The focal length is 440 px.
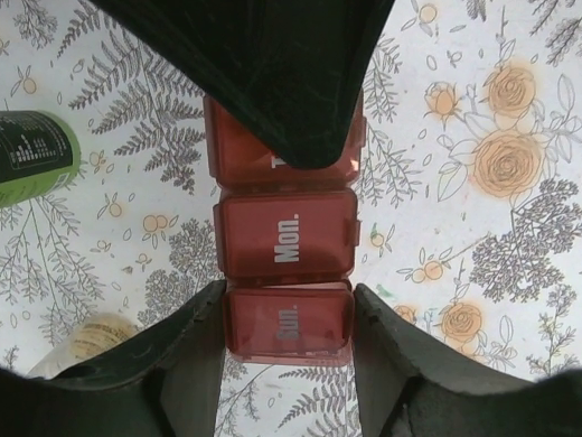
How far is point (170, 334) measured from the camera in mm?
95

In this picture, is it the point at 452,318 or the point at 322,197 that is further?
the point at 452,318

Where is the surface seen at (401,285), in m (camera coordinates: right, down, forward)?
(0.072, 0.044, 0.284)

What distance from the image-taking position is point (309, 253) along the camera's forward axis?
0.400 ft

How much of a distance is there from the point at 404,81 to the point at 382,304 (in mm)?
174

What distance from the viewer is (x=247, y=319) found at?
0.13 metres

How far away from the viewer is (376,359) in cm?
10.0

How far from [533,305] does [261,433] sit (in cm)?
21.2

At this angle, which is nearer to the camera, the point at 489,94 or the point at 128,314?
the point at 489,94

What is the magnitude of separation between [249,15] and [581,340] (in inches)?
12.33

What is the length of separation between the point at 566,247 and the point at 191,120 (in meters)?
0.25

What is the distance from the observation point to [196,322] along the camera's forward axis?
0.336ft

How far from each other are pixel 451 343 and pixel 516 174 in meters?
0.12

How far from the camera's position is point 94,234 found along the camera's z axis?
0.29 meters

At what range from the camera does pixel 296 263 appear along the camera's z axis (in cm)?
12.4

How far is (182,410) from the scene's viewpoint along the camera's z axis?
8.6 cm

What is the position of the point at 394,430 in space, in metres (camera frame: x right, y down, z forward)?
(0.020, 0.041, 0.081)

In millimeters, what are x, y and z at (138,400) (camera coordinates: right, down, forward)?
(-22, 26, 61)

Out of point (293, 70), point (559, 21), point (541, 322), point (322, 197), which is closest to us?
point (293, 70)

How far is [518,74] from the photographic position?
9.75 inches

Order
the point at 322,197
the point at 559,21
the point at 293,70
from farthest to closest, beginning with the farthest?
the point at 559,21
the point at 322,197
the point at 293,70

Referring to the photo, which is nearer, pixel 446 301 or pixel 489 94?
pixel 489 94

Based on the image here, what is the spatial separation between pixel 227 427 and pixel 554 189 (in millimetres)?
277
